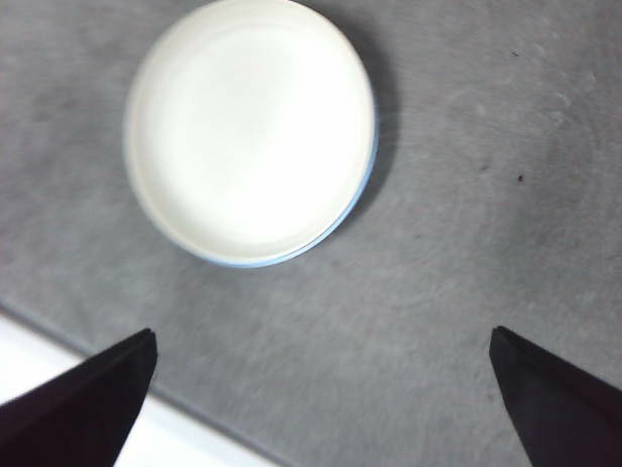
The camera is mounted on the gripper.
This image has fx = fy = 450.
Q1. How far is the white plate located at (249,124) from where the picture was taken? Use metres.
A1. 0.378 metres

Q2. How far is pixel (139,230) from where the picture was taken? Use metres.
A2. 0.418 metres

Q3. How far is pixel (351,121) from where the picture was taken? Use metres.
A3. 0.335 metres

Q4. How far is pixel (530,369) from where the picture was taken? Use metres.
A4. 0.099 metres

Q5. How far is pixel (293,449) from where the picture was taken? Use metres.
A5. 0.346 metres

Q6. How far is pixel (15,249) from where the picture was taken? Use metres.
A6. 0.466 metres

